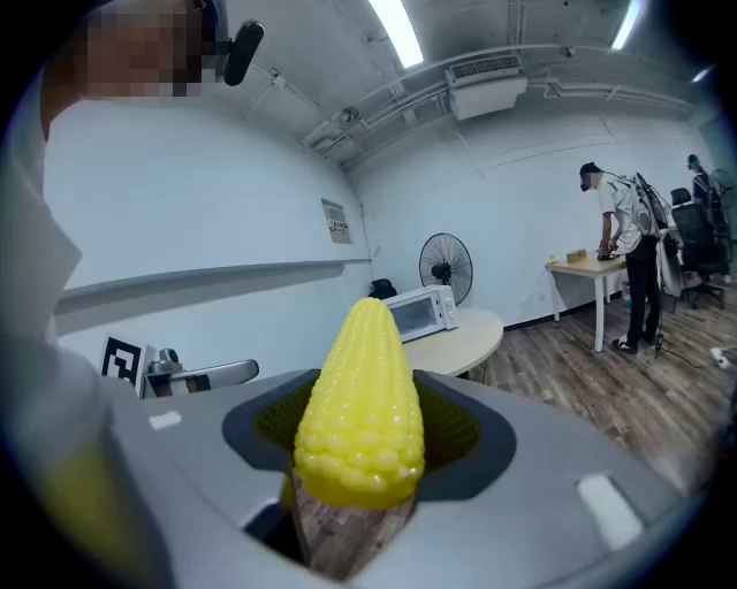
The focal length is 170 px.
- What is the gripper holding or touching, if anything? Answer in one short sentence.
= It is holding a yellow ear of corn that looks like a toy.
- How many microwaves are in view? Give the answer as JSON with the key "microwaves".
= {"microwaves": 1}
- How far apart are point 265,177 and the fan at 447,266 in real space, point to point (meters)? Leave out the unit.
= 1.90
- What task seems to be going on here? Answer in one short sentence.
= Someone seems to be picking up and moving an object with a hand-held gripper.
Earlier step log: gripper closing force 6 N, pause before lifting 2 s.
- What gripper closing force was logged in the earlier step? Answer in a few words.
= 6 N
